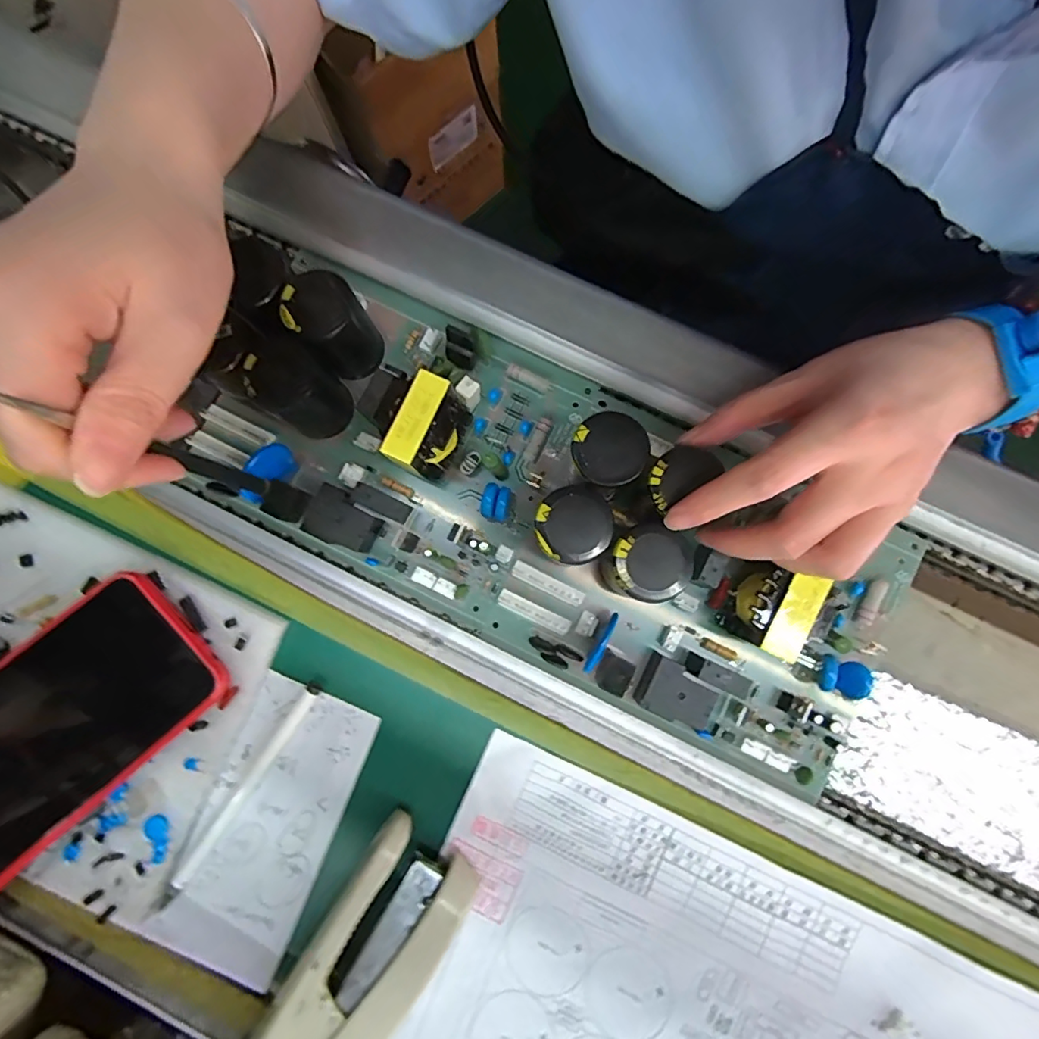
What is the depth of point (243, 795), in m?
0.252
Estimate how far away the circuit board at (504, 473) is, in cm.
25.7
